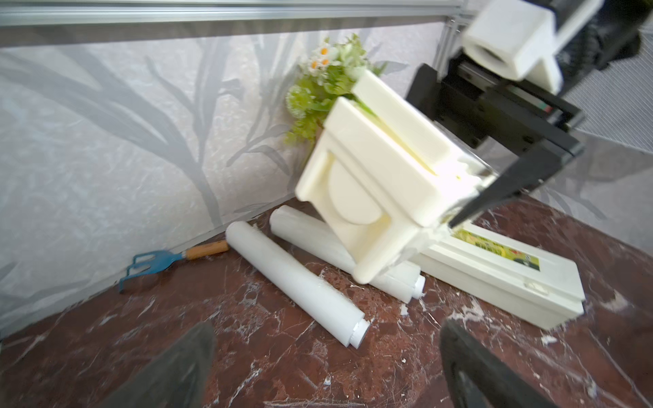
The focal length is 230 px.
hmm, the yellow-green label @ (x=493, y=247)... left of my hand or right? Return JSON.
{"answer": "right"}
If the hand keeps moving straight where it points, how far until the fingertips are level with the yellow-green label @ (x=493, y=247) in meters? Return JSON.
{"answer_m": 0.277}
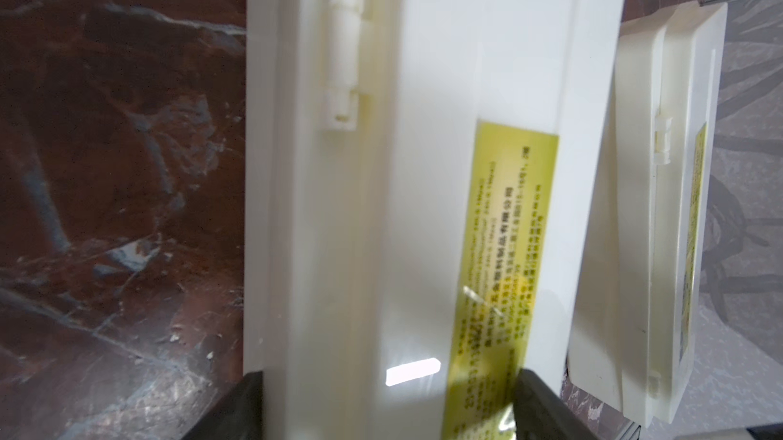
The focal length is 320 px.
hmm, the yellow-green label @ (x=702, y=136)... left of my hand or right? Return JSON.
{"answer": "right"}
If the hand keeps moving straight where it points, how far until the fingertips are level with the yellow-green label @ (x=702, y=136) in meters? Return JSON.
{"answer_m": 0.158}
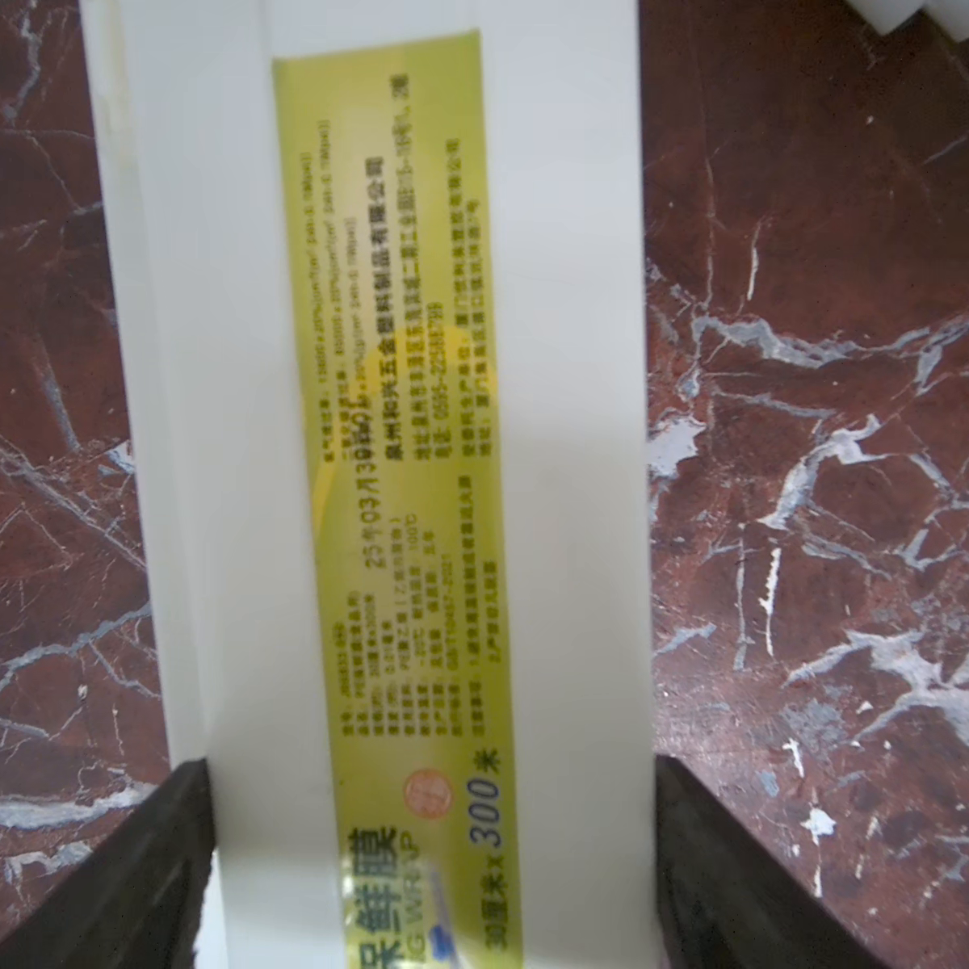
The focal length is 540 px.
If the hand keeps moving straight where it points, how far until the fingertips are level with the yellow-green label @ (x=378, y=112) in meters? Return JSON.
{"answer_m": 0.029}
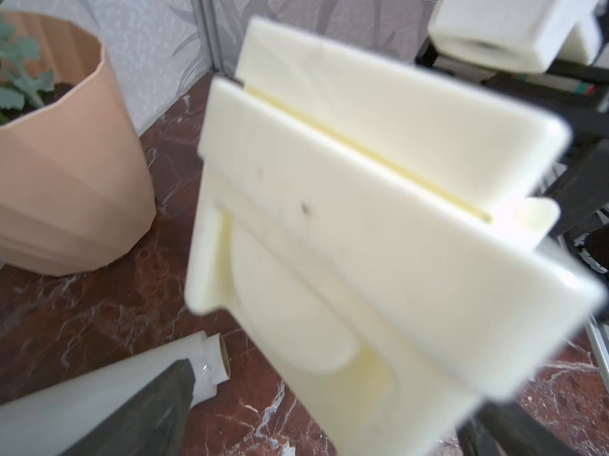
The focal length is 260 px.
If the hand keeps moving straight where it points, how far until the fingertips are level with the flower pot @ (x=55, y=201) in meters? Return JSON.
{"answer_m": 0.135}
